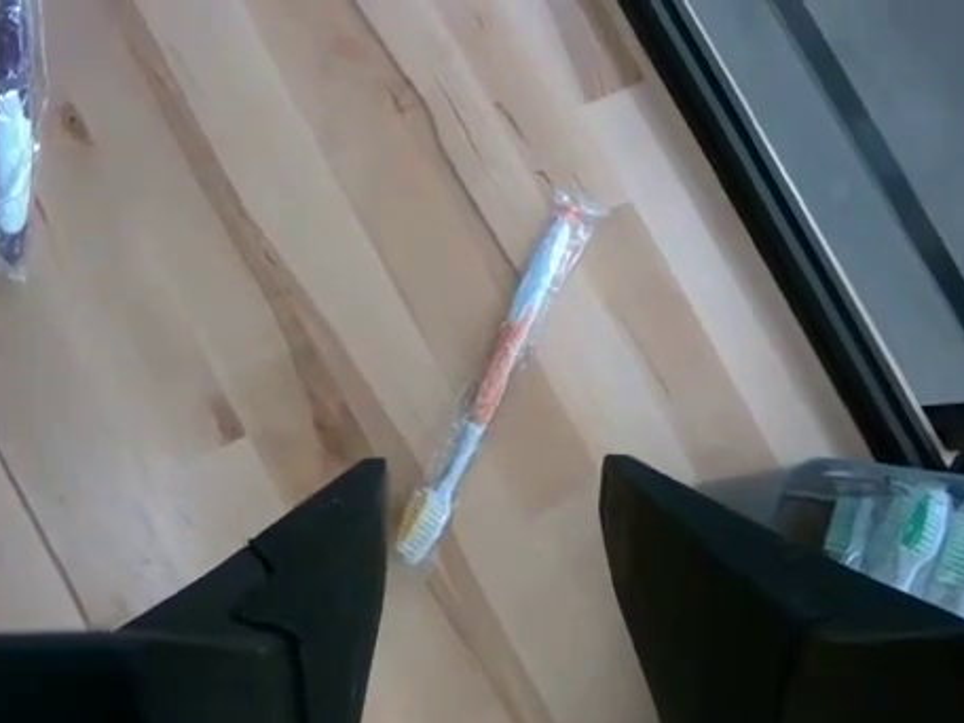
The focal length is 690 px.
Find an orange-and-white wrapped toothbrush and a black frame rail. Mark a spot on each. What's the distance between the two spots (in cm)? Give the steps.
Orange-and-white wrapped toothbrush: at (497, 381), depth ≈ 31.2 cm
Black frame rail: at (787, 212), depth ≈ 35.2 cm
Difference across the image ≈ 17.5 cm
Depth difference = 35.2 - 31.2 = 4.0 cm
Straight-line distance = √(difference across the image² + depth difference²) = √(17.5² + 4.0²) = 18.0 cm
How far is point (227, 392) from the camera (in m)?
0.29
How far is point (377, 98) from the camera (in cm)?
32.7
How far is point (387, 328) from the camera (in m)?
0.31
